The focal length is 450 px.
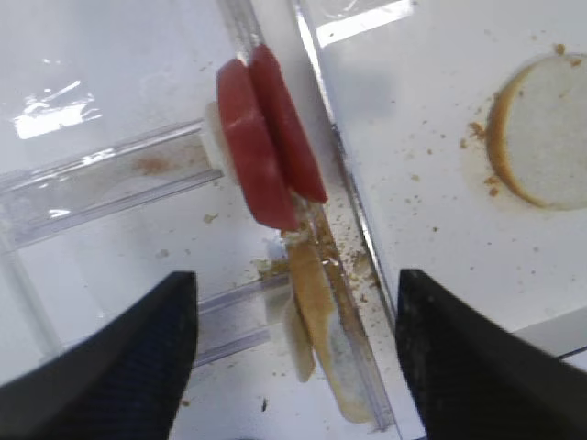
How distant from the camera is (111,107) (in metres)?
0.245

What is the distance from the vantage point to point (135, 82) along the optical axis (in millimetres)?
244

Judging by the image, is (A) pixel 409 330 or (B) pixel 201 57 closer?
(A) pixel 409 330

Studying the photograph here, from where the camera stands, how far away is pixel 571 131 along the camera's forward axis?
0.262 m

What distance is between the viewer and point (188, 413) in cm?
27.8

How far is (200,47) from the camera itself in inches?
9.58

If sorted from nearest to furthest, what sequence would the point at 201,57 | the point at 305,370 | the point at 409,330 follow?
the point at 409,330, the point at 305,370, the point at 201,57

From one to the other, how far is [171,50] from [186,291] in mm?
173

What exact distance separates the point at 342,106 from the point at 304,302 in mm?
115

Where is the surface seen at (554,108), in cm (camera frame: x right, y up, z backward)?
(14.9, 5.2, -25.9)

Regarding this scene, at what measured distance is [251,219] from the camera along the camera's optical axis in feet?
0.858

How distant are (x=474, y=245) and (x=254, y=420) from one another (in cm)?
17.3

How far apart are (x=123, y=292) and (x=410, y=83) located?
0.667ft

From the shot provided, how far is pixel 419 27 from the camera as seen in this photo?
0.817ft

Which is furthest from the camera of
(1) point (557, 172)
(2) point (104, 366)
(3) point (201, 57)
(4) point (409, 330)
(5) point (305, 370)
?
(1) point (557, 172)

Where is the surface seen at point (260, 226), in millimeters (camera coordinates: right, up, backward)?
(-20, -17, -263)

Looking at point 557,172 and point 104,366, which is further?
point 557,172

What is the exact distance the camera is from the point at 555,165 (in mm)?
266

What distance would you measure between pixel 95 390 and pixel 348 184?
8.07 inches

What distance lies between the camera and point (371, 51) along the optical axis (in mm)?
249

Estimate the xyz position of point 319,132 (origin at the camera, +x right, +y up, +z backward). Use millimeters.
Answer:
(14, 38, -255)

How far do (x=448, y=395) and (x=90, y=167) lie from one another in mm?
223

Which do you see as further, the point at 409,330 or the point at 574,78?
the point at 574,78
